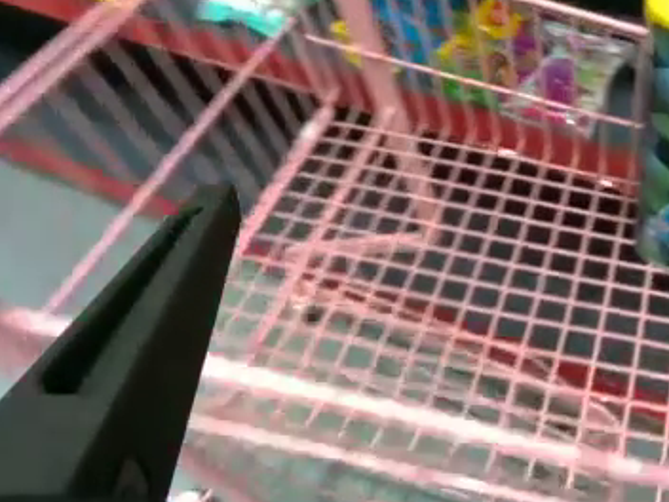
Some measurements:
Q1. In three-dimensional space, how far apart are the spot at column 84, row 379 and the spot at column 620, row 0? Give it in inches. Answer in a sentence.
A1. The spot at column 84, row 379 and the spot at column 620, row 0 sit about 34.8in from each other.

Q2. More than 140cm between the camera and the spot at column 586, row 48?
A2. no

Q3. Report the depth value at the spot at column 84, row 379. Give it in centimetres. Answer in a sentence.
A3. The estimated depth of the spot at column 84, row 379 from the camera is 9.2cm.

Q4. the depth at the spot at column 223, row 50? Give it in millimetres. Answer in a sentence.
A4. The spot at column 223, row 50 lies at roughly 816mm from the camera.

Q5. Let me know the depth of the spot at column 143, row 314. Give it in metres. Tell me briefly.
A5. The spot at column 143, row 314 sits 0.099m from the camera.

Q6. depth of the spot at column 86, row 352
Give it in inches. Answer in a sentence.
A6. The camera sees the spot at column 86, row 352 at a depth of 3.7in.

